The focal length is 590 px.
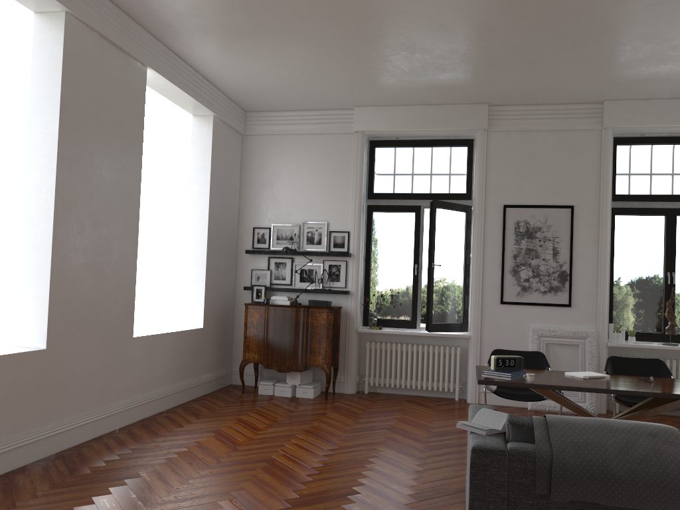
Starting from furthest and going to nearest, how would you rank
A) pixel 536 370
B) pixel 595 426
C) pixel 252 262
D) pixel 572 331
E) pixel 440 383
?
pixel 252 262 → pixel 440 383 → pixel 572 331 → pixel 536 370 → pixel 595 426

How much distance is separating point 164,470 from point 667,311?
20.8ft

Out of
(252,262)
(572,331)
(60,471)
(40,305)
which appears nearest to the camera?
(60,471)

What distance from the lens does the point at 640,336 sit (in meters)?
7.68

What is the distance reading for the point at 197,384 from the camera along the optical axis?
24.4 feet

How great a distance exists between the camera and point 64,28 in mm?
4844

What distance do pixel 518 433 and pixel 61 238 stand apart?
3856mm

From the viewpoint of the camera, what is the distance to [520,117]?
7812 millimetres

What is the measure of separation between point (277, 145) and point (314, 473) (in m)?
5.24

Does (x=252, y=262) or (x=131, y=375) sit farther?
(x=252, y=262)

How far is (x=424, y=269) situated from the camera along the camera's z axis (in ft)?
37.3

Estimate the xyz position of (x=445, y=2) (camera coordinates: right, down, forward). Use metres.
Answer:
(0.92, -2.32, 5.15)

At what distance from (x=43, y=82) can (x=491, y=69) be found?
4.57 metres

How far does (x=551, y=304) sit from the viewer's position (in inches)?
301

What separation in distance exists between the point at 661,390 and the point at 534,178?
3.76m

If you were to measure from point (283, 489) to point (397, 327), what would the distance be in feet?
14.2

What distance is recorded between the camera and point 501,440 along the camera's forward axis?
3310mm

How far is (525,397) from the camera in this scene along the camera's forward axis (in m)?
6.05

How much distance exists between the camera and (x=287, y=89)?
7.59m

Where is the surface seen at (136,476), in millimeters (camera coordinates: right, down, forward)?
(-1519, 1557, 4393)

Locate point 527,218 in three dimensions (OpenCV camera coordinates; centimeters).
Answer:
(248, -65, 778)

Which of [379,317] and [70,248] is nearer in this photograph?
[70,248]

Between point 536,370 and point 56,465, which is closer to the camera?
point 56,465
